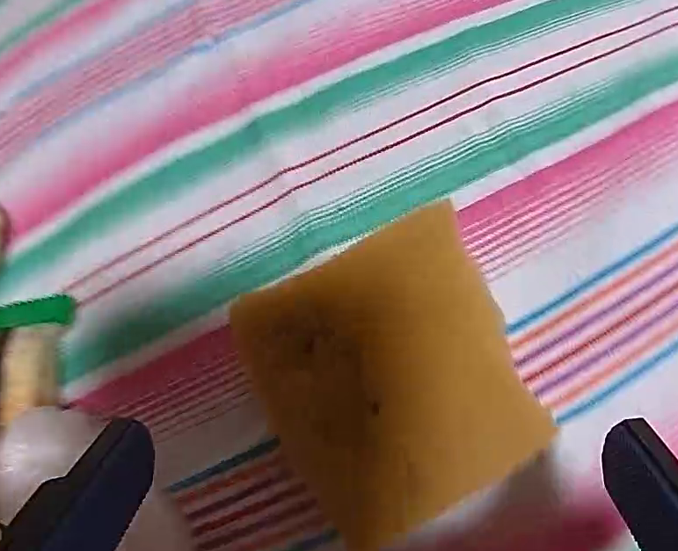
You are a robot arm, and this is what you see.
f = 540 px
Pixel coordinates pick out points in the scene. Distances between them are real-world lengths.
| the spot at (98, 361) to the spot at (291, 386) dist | 0.080 m |
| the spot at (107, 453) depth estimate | 0.094 m |
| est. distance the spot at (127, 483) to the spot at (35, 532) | 0.028 m |
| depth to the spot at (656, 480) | 0.081 m |
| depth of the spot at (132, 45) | 0.206 m |
